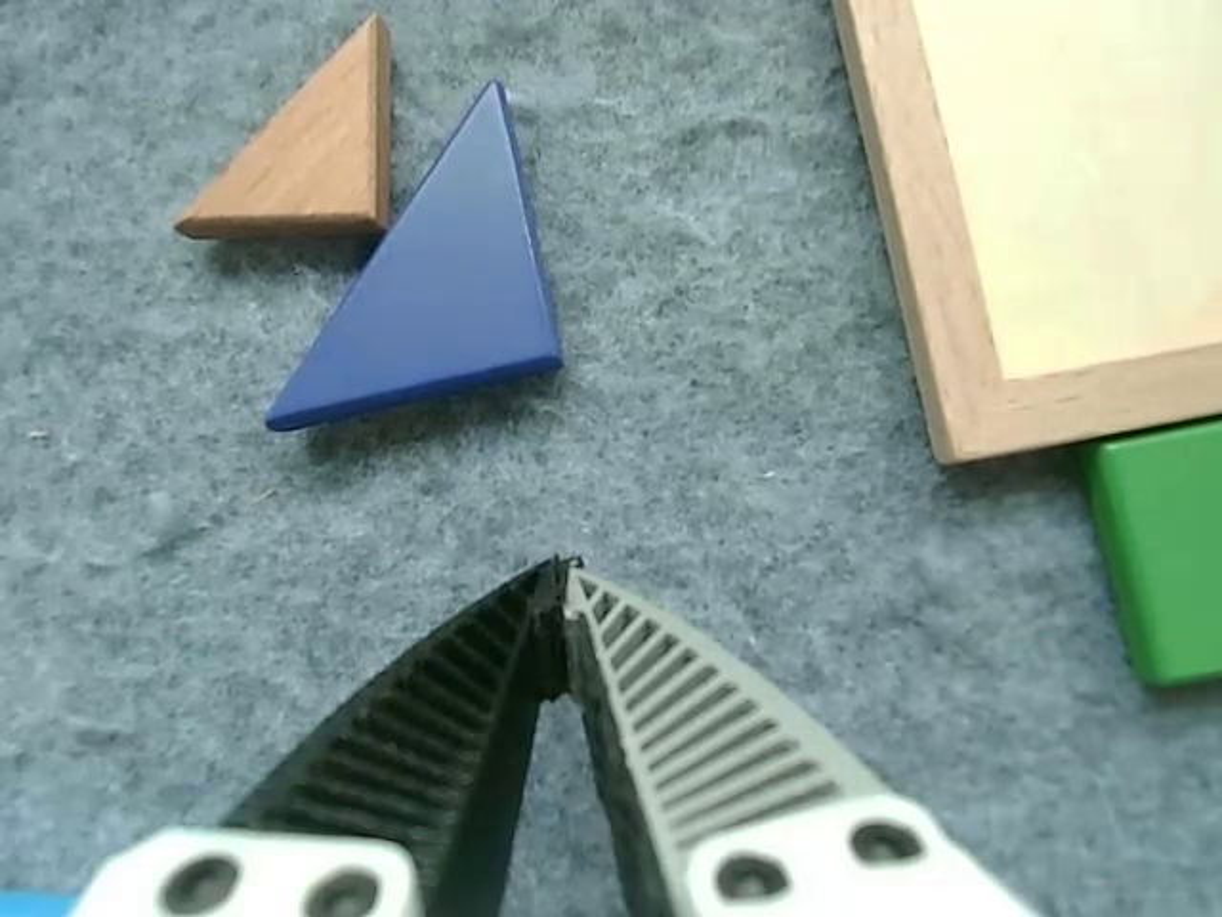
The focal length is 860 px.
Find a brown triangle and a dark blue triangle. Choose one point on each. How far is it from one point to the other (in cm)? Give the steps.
Brown triangle: pixel (308, 161), depth ≈ 13.7 cm
Dark blue triangle: pixel (436, 277), depth ≈ 13.4 cm
Offset across the image ≈ 2.8 cm
Depth offset = 13.7 - 13.4 = 0.3 cm
Total distance = sqrt(offset across the image^2 + depth offset^2) = sqrt(2.8^2 + 0.3^2) = 2.8 cm
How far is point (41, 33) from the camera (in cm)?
15.5
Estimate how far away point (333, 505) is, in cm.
14.3
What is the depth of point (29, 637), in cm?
14.7
